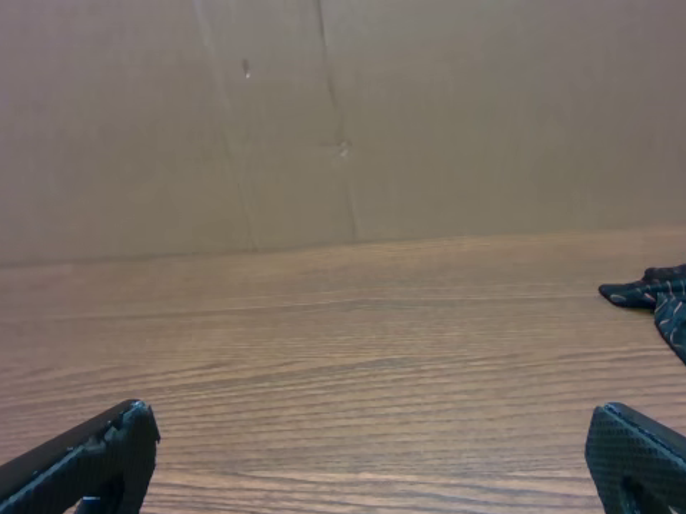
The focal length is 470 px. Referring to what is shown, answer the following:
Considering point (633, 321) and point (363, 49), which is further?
point (363, 49)

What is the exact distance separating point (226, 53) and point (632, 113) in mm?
482

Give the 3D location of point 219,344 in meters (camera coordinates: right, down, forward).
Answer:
(-0.122, 0.087, 0.472)

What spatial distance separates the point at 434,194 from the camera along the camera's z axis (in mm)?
598

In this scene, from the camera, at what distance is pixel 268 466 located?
0.323 m

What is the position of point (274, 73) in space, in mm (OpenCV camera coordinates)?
(-82, -221, 565)

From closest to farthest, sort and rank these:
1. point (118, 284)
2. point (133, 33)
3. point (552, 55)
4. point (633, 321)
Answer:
point (633, 321) → point (552, 55) → point (133, 33) → point (118, 284)

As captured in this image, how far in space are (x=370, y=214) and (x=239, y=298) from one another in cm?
20.3

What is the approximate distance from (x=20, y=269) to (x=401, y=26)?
0.679 meters

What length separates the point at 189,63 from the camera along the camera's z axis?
0.576 metres

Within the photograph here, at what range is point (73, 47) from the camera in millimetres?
591

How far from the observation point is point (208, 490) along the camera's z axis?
0.313 meters

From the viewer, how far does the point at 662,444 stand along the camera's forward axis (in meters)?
0.070

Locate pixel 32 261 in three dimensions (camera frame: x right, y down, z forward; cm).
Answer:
(-49.1, 0.7, 76.2)

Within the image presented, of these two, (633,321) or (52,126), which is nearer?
(633,321)

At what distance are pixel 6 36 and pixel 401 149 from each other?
512 mm

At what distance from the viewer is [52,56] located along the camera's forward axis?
1.971 feet

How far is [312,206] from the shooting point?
635 millimetres

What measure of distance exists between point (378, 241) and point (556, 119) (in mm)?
269

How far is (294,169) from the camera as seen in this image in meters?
0.616

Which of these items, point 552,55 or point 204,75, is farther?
point 204,75

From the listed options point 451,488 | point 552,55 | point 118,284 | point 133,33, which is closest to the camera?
point 451,488

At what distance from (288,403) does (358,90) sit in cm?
36.9
